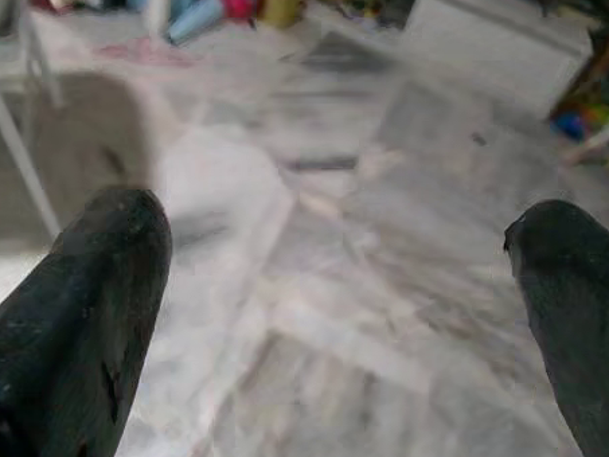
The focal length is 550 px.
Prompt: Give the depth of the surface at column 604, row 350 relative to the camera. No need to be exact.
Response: 3 in.

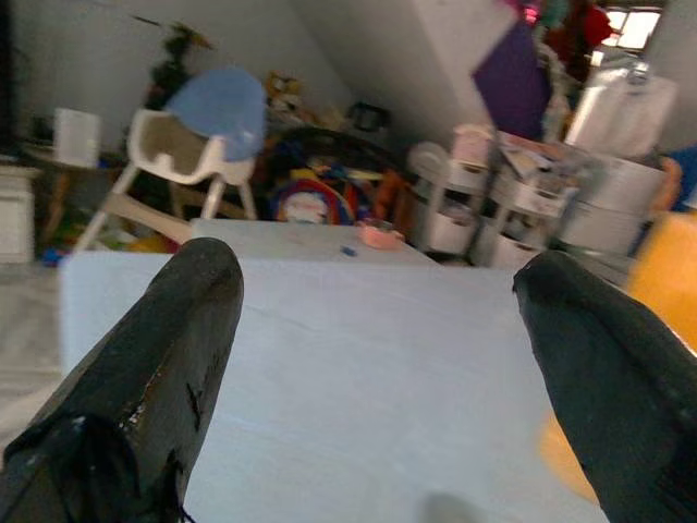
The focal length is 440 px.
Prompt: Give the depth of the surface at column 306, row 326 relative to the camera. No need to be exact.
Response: 13 in.

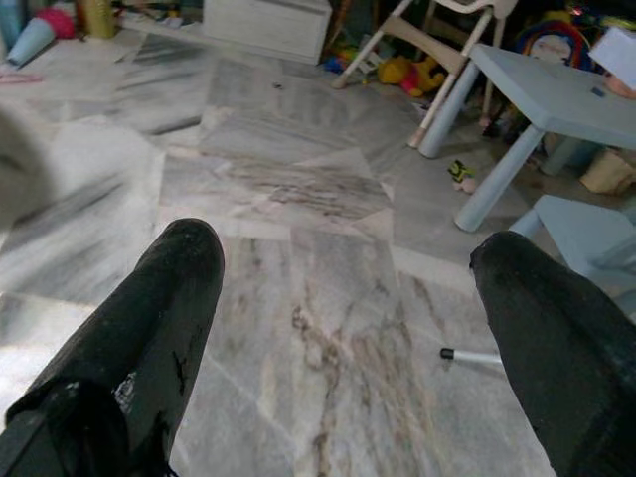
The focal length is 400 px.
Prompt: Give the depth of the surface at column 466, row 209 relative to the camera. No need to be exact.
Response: 52 in.

